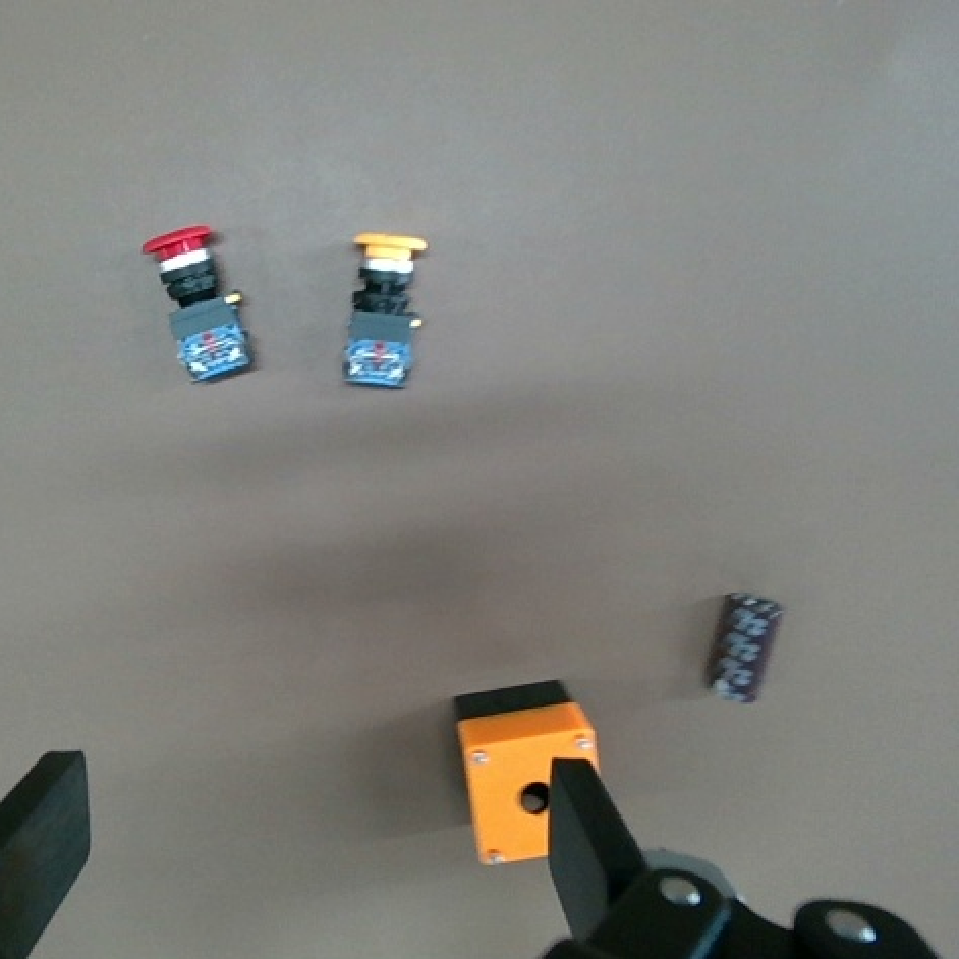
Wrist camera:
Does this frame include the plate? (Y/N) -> N.
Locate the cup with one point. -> Cup not found.
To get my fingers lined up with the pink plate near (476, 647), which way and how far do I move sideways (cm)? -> Not in this picture.
